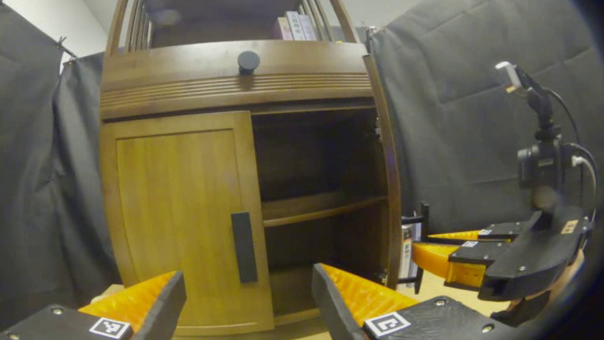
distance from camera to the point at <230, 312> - 247 millimetres
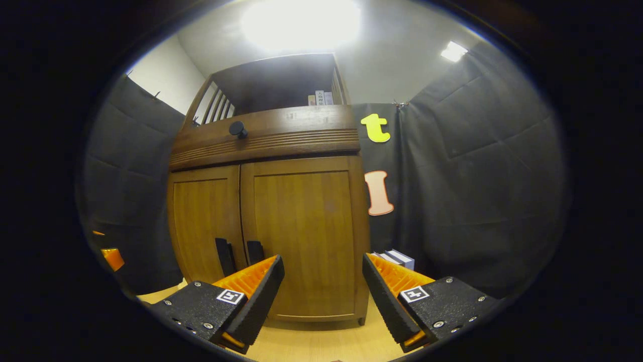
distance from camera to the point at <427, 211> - 670 millimetres
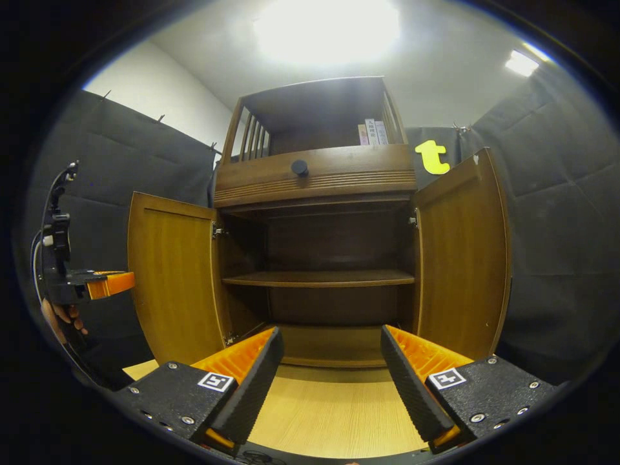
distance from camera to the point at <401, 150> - 476 millimetres
